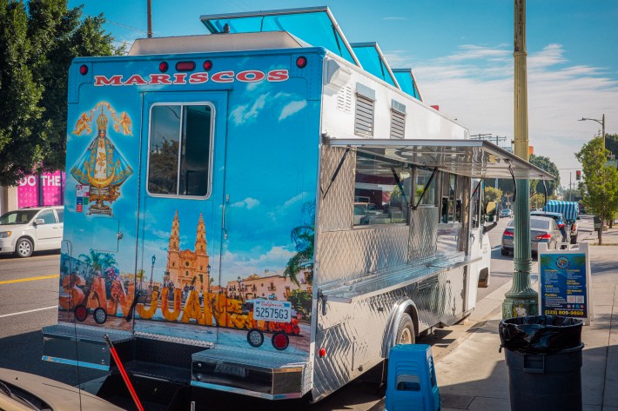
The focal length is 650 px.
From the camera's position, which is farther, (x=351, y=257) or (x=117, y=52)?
(x=117, y=52)

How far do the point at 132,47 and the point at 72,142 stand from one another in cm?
104

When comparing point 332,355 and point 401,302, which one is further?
point 401,302

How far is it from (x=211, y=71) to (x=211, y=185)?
3.15 feet

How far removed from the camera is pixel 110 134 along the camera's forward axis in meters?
5.83

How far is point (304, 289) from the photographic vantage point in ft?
16.9

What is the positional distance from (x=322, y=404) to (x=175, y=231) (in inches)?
95.7

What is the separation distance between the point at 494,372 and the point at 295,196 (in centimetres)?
365

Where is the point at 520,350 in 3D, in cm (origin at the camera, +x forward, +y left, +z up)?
(501, -163, -111)

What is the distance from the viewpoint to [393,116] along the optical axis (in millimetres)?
6801

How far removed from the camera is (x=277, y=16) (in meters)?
6.68

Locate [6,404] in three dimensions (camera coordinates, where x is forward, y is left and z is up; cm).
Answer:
(304, 140, -93)

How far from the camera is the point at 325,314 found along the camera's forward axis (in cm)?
527

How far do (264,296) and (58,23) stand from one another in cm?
2055

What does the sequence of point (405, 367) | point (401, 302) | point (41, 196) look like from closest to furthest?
point (405, 367)
point (401, 302)
point (41, 196)

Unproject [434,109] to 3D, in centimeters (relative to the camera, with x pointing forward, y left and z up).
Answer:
(863, -166, 128)

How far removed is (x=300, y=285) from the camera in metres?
5.14

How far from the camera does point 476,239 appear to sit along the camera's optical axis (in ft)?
34.2

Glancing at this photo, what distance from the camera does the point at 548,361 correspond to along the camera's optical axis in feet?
16.2

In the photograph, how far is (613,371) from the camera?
7.29 meters

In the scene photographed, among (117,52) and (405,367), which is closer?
(405,367)

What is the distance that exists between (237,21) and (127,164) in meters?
2.07

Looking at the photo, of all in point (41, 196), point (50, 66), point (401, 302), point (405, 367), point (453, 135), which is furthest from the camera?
point (41, 196)
